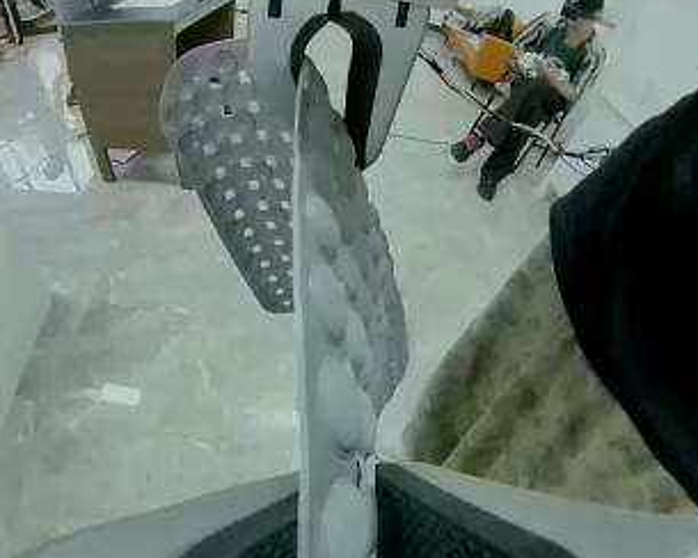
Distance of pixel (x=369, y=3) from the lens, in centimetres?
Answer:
about 14.6 centimetres
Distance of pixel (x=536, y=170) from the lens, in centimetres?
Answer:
about 227.4 centimetres
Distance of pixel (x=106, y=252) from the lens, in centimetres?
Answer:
about 121.1 centimetres
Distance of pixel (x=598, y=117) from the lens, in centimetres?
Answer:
about 167.9 centimetres
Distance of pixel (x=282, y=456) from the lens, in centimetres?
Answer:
about 91.9 centimetres
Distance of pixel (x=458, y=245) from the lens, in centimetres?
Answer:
about 160.9 centimetres
